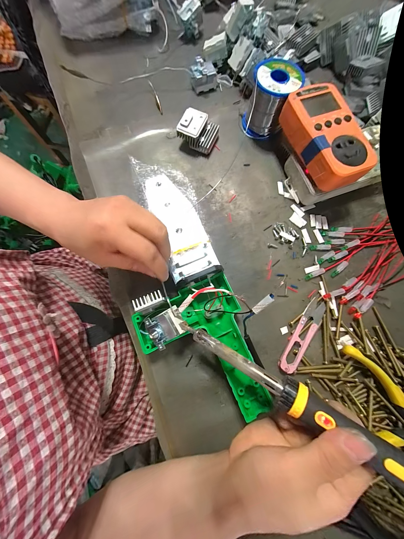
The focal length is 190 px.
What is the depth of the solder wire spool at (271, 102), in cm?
27.2
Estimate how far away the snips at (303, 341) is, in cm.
23.2
